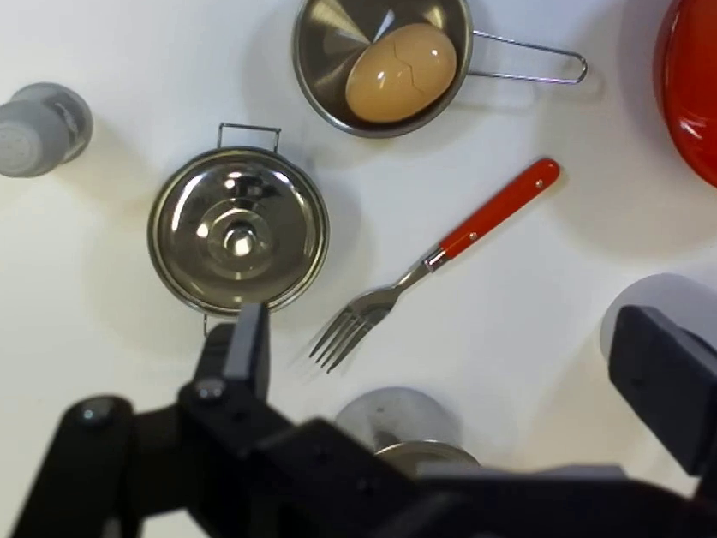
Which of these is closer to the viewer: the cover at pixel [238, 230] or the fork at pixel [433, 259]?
the cover
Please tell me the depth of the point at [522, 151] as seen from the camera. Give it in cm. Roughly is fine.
39 cm
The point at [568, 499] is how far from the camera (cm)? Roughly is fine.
9 cm
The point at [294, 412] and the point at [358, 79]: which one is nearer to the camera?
the point at [358, 79]
